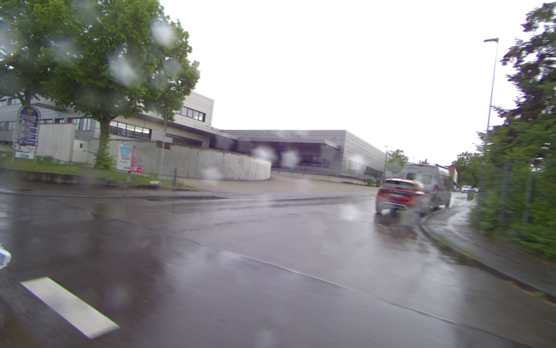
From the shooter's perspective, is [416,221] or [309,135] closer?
[416,221]

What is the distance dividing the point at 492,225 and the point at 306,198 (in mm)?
8894

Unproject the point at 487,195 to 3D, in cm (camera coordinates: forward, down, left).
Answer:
(942, 44, -687)

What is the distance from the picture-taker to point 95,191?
10201 millimetres

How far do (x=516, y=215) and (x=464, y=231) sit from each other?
1.49 meters

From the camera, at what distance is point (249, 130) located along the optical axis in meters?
50.3

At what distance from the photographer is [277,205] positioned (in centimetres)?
1187

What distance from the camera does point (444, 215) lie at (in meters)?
13.6

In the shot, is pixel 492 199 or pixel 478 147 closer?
pixel 492 199

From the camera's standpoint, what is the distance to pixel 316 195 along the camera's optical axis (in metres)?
18.1

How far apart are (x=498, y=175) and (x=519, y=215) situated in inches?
57.6

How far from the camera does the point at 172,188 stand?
12414 millimetres

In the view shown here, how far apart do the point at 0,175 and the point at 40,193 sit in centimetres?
340

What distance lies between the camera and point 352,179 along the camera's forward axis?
37.6 m

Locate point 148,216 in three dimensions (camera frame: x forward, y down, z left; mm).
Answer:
(7514, 866, 3452)

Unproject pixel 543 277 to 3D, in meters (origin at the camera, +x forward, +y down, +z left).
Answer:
(5.19, 1.68, -4.81)

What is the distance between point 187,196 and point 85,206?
3752 millimetres

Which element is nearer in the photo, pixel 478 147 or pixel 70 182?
pixel 478 147

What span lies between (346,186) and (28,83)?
93.3ft

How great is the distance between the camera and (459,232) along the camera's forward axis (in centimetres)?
898

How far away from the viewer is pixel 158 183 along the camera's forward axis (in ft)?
40.8

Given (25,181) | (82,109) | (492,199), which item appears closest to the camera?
(492,199)

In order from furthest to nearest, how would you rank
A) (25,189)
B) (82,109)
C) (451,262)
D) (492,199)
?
(82,109) → (25,189) → (492,199) → (451,262)
